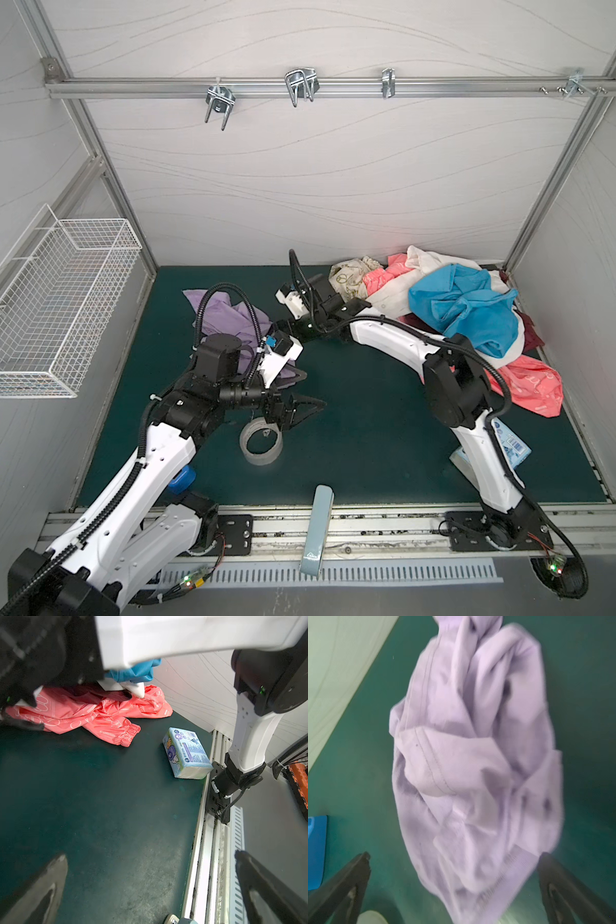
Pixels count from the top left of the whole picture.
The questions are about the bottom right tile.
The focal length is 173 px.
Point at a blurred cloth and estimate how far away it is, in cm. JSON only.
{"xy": [475, 765], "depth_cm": 13.9}
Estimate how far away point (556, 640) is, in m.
0.194
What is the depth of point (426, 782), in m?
0.150
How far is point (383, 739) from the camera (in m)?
0.311
